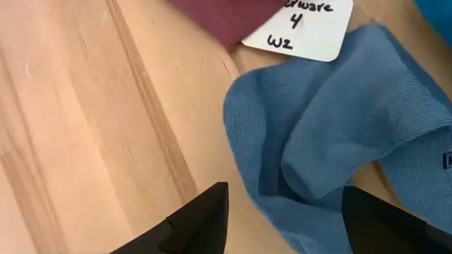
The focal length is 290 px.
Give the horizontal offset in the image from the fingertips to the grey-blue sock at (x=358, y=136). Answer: Close to 1.2 inches right.
